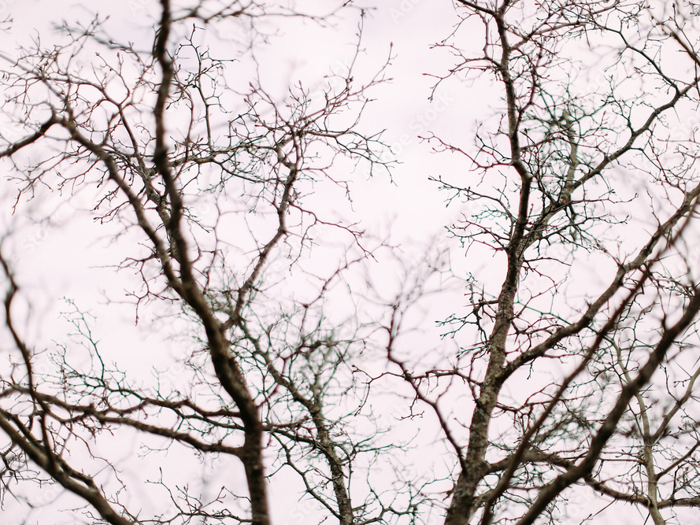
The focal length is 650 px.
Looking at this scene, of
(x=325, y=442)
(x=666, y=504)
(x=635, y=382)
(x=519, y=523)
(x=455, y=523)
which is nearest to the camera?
(x=635, y=382)

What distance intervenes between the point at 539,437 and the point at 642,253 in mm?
2959

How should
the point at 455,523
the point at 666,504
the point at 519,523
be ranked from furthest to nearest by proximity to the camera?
the point at 666,504 > the point at 455,523 > the point at 519,523

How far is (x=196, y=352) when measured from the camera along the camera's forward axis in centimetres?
523

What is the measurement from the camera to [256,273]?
541 centimetres

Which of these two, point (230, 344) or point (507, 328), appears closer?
point (230, 344)

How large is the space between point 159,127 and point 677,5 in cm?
470

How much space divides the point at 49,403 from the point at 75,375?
628 millimetres

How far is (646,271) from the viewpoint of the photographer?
2.38 m

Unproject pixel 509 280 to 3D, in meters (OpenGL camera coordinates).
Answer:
(1.55, -0.18, -6.34)

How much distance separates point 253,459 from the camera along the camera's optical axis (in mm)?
3941

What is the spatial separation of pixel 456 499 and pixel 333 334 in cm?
150

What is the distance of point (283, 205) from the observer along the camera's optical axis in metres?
5.75

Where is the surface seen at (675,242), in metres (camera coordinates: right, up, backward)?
(1.12, 0.07, -2.23)

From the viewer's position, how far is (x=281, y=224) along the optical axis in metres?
5.75

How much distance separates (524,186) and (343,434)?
273 centimetres

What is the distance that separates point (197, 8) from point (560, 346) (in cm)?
412

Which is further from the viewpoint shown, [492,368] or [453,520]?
[492,368]

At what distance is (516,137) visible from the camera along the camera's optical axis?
575 cm

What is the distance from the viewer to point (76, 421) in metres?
4.57

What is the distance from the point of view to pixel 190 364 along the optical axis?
514 centimetres

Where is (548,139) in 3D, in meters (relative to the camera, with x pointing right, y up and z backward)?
(1.77, 1.09, -5.78)
